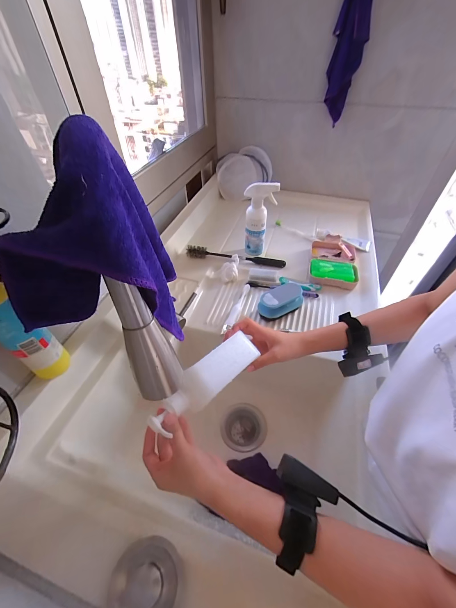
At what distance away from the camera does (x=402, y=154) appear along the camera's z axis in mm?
925

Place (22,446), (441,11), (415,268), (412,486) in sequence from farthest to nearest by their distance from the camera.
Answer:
(415,268)
(441,11)
(22,446)
(412,486)

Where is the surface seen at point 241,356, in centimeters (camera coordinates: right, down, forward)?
(2.2, 8.2, 40.5)

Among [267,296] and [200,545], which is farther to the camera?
[267,296]

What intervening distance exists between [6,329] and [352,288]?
2.267 ft

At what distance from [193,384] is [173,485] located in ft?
0.395

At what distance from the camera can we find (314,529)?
273 millimetres

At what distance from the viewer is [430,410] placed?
0.770 feet

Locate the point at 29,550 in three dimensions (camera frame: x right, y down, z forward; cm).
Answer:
(-25.4, 31.4, 32.9)

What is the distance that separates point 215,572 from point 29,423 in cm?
35.5

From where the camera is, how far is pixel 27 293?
0.256 meters

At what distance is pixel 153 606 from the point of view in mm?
284

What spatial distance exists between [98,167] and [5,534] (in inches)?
18.52

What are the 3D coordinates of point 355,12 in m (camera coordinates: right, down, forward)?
(0.325, -0.741, 0.657)

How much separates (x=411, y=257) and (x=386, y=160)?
39.1cm

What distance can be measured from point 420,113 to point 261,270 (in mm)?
781

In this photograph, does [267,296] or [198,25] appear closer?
[267,296]

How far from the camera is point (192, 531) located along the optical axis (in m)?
0.346

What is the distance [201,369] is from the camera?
1.212ft

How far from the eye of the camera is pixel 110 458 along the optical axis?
547 mm

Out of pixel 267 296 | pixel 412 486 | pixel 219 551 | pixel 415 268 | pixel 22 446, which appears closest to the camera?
pixel 412 486

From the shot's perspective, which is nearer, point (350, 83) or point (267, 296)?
point (267, 296)

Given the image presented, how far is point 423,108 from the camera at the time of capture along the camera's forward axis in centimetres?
83.9
